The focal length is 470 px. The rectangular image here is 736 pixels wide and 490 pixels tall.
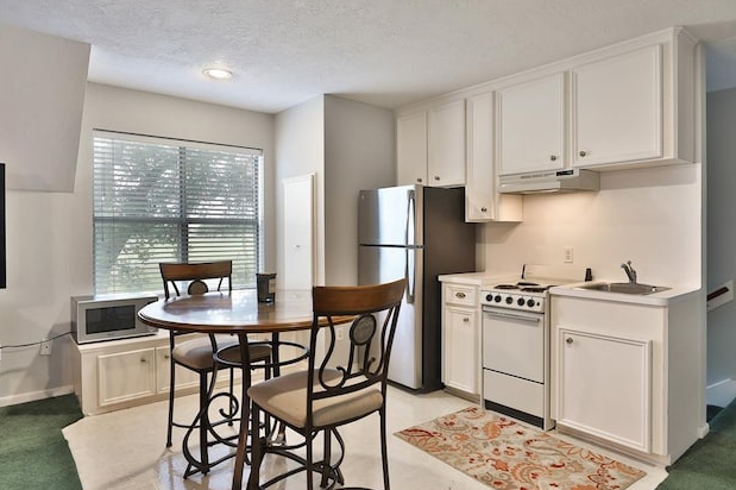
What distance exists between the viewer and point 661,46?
2.68m

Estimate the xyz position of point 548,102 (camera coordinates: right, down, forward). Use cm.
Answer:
(123, -97, 320)

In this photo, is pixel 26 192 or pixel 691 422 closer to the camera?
pixel 691 422

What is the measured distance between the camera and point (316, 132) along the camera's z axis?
3956mm

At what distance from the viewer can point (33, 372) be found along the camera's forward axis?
336cm

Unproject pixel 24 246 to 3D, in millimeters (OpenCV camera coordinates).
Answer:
(-2435, 12, 3307)

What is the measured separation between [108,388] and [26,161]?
5.17 ft

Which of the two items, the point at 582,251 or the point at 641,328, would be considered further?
the point at 582,251

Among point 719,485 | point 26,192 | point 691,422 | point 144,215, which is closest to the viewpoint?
point 719,485

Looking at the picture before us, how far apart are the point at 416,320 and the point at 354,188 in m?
1.27

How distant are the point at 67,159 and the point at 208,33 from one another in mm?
1340

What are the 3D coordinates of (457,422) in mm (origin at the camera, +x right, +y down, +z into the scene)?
(579, 1155, 3067)

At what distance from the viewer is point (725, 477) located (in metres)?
2.39

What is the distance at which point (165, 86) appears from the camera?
3656mm

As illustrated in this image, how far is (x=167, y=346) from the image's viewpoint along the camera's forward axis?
3.42 metres

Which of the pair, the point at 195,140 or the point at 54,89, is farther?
the point at 195,140

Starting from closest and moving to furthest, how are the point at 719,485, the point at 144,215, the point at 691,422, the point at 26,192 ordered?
the point at 719,485 < the point at 691,422 < the point at 26,192 < the point at 144,215

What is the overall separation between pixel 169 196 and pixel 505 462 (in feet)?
10.7

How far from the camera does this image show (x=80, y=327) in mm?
3190

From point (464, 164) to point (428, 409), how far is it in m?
1.89

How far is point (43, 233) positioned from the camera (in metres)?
3.38

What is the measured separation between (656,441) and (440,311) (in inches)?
63.7

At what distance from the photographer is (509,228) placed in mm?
3816
